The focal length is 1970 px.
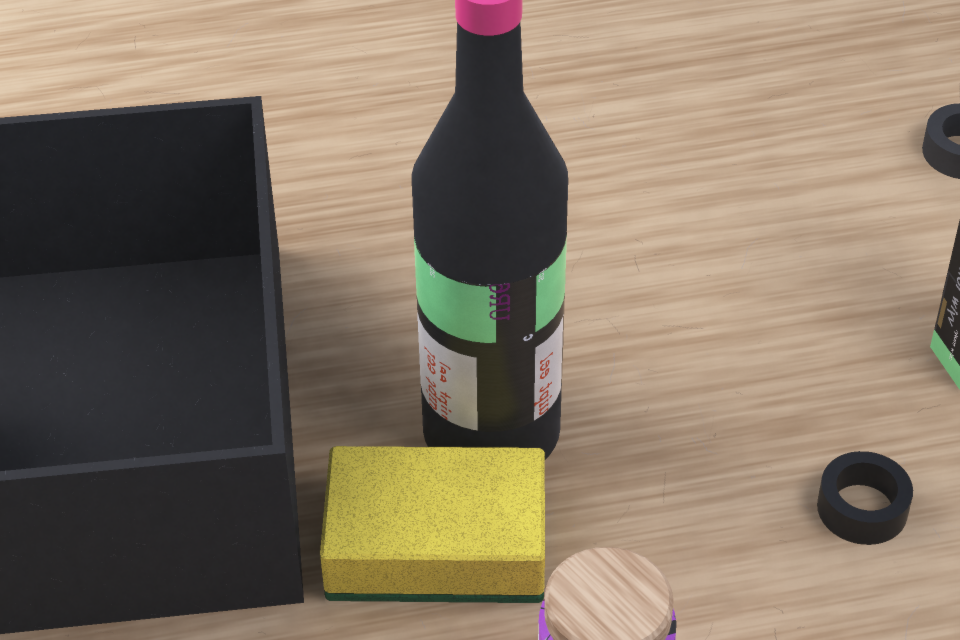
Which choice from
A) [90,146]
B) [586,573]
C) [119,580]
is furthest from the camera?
[90,146]

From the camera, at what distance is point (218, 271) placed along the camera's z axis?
1.17m

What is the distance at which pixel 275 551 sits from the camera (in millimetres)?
975

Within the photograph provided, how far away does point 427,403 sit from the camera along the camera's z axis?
1.05m

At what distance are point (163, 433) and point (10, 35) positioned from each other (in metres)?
0.38

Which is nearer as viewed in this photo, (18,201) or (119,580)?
(119,580)

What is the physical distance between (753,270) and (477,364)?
244 millimetres

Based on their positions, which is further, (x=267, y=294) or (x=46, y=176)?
(x=46, y=176)

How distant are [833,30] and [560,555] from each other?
478mm

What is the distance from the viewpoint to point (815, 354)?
1124 mm

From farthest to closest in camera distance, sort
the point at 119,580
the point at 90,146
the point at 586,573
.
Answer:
1. the point at 90,146
2. the point at 119,580
3. the point at 586,573

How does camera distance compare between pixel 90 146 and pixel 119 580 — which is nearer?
pixel 119 580

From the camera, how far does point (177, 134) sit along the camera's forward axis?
3.625 ft

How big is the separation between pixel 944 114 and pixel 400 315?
1.219 ft

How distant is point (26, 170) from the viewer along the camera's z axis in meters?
1.11

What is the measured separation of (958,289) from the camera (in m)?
1.07

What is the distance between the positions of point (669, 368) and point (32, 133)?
0.38 m

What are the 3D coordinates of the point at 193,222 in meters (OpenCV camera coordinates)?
(-0.168, -0.057, 1.155)

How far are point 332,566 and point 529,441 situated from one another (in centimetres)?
13.2

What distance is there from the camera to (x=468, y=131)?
2.990ft

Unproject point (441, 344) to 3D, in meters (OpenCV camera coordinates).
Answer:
(-0.020, 0.012, 0.999)

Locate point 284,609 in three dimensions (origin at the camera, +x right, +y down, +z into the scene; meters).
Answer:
(-0.100, 0.148, 1.006)

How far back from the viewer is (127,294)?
1.16 meters
